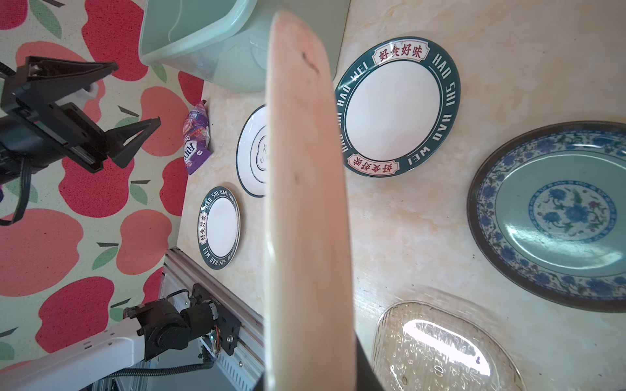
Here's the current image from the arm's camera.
<question>Please give distance of the surface at (345, 87) from the surface at (517, 280). A rough figure will do.</question>
<answer>31 cm.</answer>
<question>The surface at (108, 81) and the surface at (160, 88): which one is nearer to the camera?</question>
<answer>The surface at (108, 81).</answer>
<question>If you stretched a string from the surface at (221, 141) straight to the surface at (160, 88), how long would it be? A rough figure will do.</question>
<answer>26 cm.</answer>
<question>Tell me the distance from the viewpoint to the surface at (345, 87). A rough figure will do.</question>
<answer>35 cm.</answer>
<question>Give me the range from the camera to the surface at (198, 369). A rough figure will do.</question>
<answer>51 cm.</answer>
